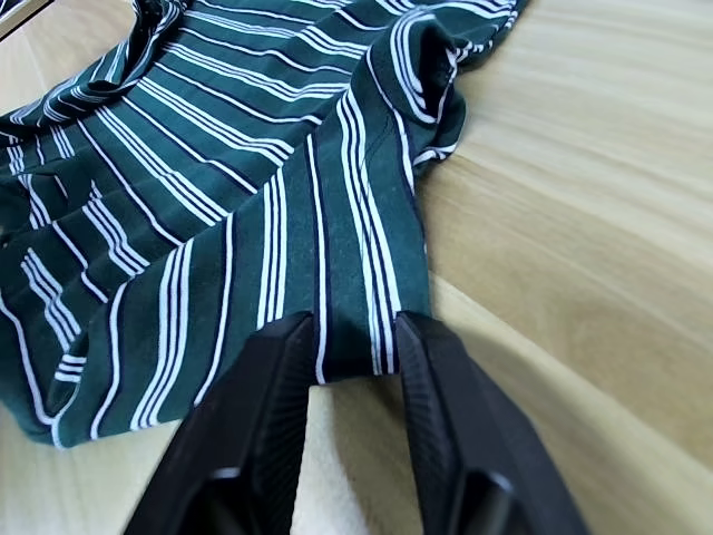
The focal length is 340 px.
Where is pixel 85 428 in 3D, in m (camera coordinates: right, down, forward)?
(-0.094, 0.049, 0.117)

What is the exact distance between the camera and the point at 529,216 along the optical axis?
0.109 metres

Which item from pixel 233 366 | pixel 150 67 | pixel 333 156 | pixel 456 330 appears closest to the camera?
pixel 233 366

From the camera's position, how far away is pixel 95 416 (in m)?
0.116

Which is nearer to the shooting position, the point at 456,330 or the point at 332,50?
the point at 456,330

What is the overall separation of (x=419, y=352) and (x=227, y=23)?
11.86 inches

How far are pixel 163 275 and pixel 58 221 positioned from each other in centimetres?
9.1

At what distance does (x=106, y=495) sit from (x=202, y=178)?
0.134m

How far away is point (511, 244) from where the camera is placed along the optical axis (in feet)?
0.350

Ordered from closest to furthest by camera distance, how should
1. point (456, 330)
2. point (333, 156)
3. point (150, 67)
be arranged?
point (456, 330) < point (333, 156) < point (150, 67)

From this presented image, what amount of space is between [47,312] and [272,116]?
137mm

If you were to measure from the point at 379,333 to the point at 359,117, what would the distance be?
0.086 m

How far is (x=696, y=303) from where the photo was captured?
0.083 meters

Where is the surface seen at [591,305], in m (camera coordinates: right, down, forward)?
(0.064, 0.005, 0.092)

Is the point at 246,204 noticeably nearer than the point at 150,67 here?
Yes

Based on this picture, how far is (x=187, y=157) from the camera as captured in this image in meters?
0.186

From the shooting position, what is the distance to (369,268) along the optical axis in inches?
4.33

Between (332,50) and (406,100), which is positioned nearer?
(406,100)

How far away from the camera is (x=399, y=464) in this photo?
89mm

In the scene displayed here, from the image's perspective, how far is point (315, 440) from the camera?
9.9 cm

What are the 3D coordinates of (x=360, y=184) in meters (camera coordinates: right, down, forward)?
(0.001, -0.038, 0.123)

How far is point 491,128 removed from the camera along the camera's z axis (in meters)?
0.128

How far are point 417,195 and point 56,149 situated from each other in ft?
0.916
